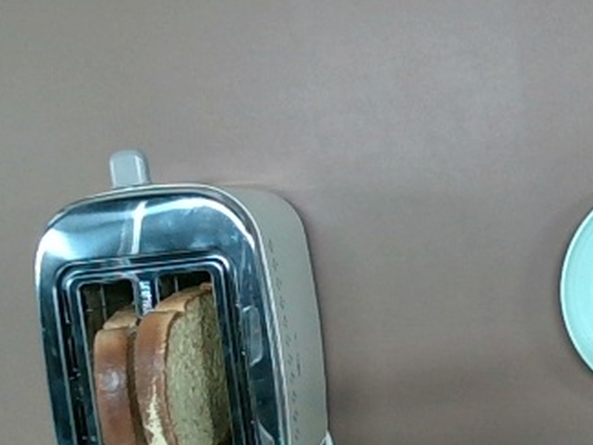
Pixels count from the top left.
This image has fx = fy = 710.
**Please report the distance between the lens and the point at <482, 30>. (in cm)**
60.0 cm

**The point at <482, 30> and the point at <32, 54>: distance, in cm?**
39.9 cm

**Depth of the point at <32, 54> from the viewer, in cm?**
67.6 cm

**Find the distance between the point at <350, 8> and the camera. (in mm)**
621 mm

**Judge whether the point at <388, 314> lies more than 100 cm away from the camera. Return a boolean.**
false

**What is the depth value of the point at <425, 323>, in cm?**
61.7 cm

